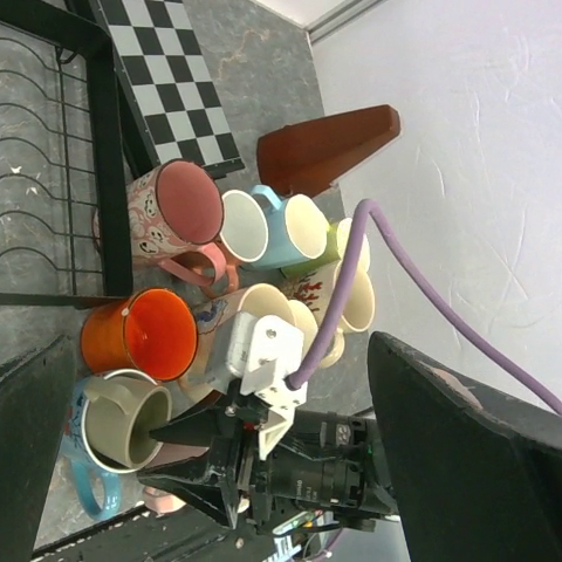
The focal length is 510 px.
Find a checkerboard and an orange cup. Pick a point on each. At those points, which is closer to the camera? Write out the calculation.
Checkerboard: pixel (171, 93), depth ≈ 61.1 cm
Orange cup: pixel (139, 330), depth ≈ 50.7 cm
Comparison: 50.7 < 61.1
Closer: orange cup
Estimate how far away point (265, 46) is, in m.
0.844
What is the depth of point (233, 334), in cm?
26.4
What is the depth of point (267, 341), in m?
0.266
